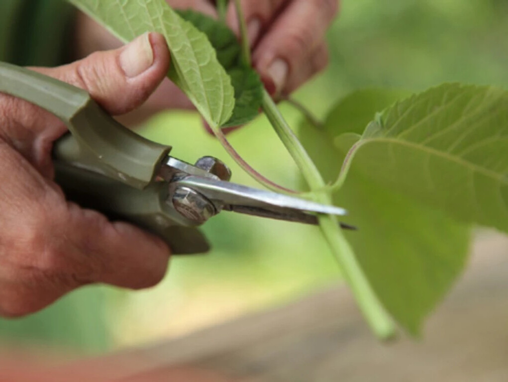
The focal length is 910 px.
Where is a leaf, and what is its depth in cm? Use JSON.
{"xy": [388, 220], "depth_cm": 42.6}
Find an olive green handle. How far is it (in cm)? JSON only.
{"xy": [132, 207], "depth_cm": 34.9}
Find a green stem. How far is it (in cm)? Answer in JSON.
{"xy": [331, 227], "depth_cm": 29.1}
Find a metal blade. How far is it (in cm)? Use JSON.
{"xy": [254, 197], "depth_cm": 29.4}
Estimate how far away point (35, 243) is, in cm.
33.4
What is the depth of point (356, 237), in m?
0.39
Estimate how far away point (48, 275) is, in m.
0.35
